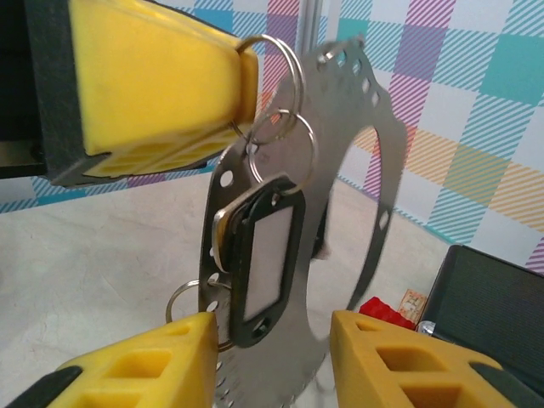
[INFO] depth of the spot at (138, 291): 456 mm.
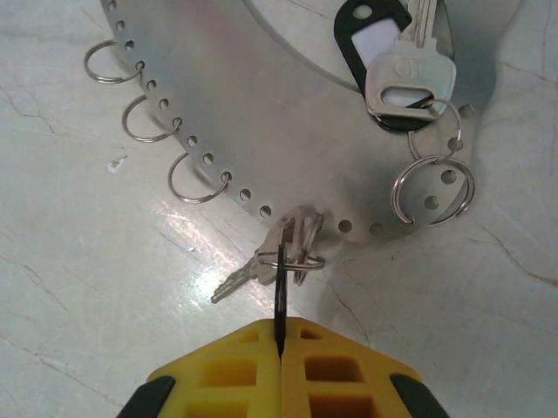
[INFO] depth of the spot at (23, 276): 163 mm.
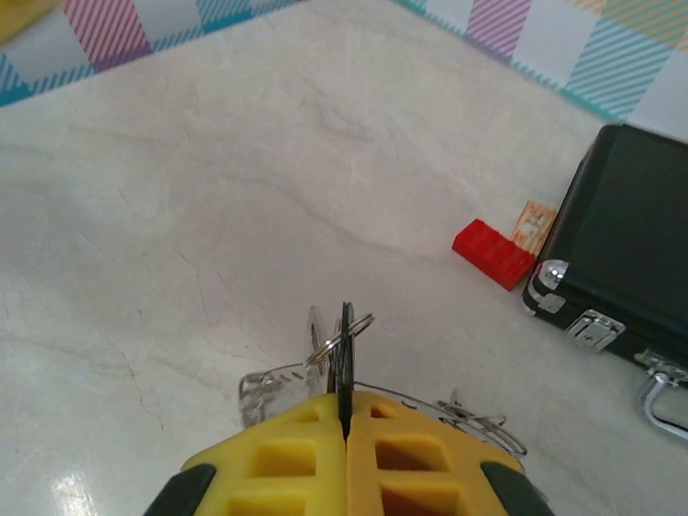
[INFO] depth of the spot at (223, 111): 506 mm.
